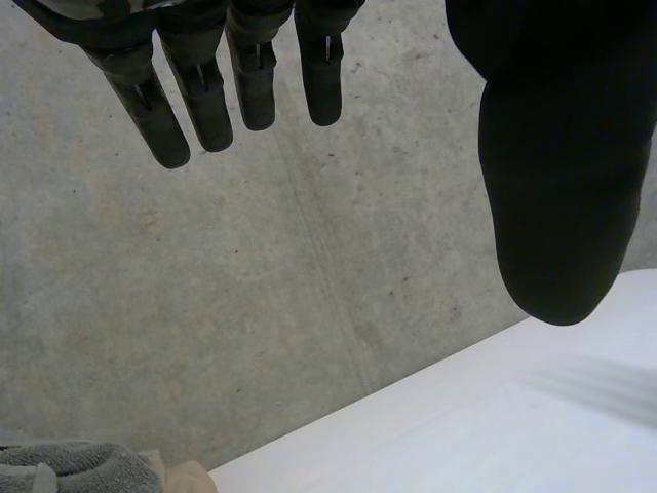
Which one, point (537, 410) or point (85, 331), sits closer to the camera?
point (537, 410)

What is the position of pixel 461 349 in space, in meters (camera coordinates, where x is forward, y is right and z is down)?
(0.771, 0.253, 0.191)

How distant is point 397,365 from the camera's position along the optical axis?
73.5 cm

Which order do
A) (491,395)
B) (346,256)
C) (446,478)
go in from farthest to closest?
(346,256) > (491,395) > (446,478)

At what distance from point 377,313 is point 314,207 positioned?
0.221 meters

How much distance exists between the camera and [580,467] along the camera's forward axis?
0.373 metres

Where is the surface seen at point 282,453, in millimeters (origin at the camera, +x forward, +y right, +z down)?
(608, -71, 309)

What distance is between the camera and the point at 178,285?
0.642m

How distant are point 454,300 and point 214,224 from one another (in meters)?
0.465

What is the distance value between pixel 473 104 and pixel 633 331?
49.7 cm

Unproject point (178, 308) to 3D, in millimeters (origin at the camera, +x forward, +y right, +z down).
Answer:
(640, -241, 93)

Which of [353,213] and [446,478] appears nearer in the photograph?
[446,478]

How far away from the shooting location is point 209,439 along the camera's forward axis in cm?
64.1

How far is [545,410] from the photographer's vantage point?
478 millimetres

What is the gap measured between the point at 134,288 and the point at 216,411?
235mm

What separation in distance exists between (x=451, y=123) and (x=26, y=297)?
784mm

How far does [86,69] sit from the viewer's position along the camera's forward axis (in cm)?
62.6

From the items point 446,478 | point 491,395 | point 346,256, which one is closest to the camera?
point 446,478

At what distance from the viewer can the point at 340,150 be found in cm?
72.9

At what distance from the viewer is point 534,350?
25.70 inches

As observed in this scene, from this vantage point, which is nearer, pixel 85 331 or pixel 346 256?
pixel 85 331

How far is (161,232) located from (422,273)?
46.3 cm

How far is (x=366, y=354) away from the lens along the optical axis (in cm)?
72.0
